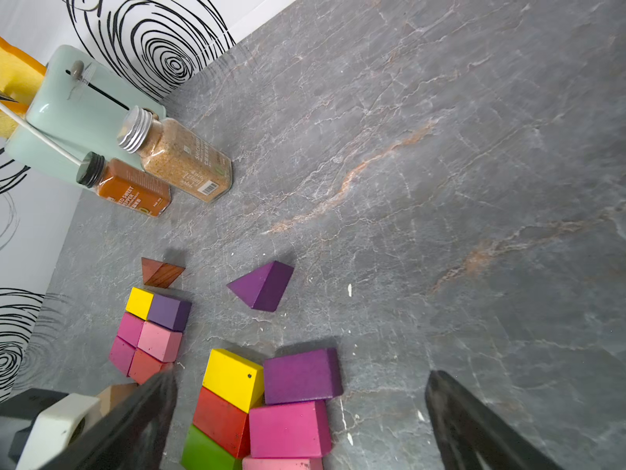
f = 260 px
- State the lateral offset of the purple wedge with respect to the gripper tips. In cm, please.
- 3.2 centimetres left.
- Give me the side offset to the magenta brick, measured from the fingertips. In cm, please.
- 0.9 centimetres left.
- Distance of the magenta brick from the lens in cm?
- 18.1 centimetres.
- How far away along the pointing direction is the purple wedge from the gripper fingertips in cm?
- 11.0 centimetres.
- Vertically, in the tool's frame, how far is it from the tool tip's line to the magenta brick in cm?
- 10.4 centimetres down.
